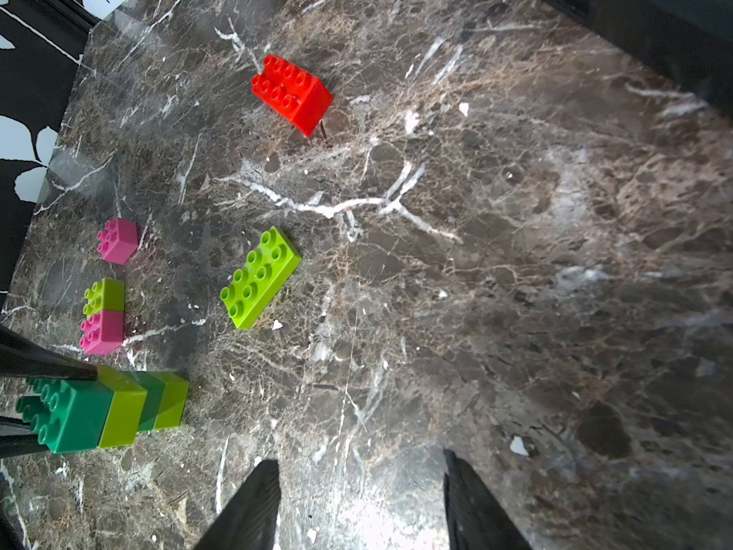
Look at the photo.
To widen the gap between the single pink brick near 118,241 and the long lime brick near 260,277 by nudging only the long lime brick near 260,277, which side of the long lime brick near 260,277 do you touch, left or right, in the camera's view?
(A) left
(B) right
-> A
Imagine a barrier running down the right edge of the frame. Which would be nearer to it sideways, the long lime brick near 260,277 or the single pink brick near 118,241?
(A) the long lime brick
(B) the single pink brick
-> A
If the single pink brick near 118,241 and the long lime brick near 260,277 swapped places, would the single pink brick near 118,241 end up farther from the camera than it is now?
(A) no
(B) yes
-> A
